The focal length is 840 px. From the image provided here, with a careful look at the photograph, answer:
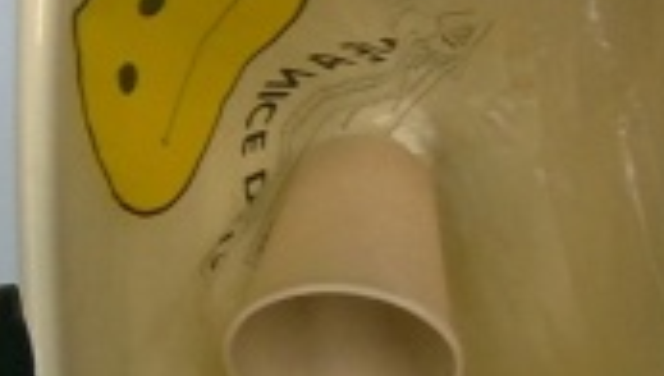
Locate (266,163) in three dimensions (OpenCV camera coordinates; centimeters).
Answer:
(-2.2, -0.8, 29.2)

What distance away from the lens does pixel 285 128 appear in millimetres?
297

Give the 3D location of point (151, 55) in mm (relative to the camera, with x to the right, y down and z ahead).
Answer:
(-48, -35, 232)

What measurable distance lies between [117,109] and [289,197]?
74 millimetres

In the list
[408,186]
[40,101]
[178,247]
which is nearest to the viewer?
[40,101]

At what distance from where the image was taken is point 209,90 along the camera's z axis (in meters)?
0.258

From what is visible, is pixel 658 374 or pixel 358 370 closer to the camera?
pixel 658 374

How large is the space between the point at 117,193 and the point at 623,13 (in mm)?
136

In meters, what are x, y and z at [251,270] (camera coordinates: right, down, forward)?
(-0.027, 0.028, 0.279)

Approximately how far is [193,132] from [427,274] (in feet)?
0.271

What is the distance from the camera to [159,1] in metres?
0.223

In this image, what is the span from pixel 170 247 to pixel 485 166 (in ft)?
0.395

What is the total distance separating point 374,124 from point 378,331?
0.077 metres

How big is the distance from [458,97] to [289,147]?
6.3cm

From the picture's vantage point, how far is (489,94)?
299 mm

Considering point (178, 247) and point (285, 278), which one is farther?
point (178, 247)

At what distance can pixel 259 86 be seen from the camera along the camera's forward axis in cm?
27.4

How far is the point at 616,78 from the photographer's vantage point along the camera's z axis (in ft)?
0.722

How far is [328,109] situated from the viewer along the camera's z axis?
29.7 cm

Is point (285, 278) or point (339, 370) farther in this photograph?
point (339, 370)

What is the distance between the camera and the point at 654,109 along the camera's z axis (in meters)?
0.203

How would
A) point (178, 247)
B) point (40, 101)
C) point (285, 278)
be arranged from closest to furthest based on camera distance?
point (40, 101)
point (285, 278)
point (178, 247)

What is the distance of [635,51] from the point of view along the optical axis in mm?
208
